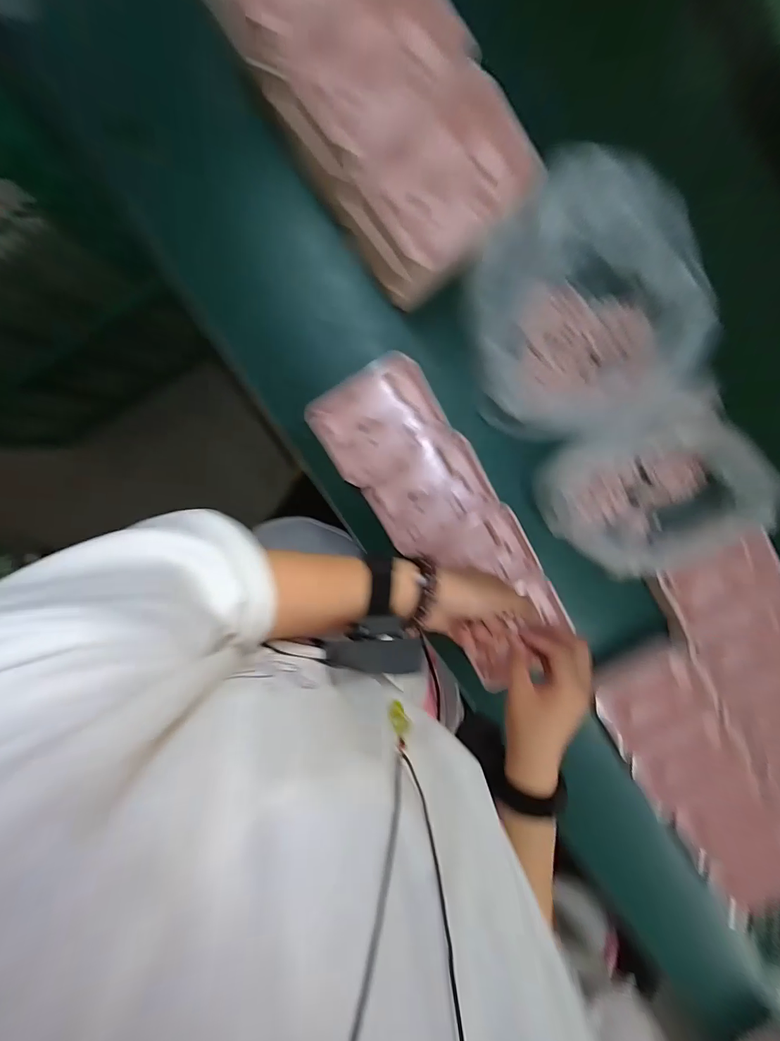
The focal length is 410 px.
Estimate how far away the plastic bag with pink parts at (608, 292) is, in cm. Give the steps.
Edges: (580, 143), (580, 435)
True size ≈ 29.9 cm
Apparent size = 435 - 143 = 292 px
Depth = focal length × true size / apparent size = 410 × 29.9 / 292 = 42.0 cm
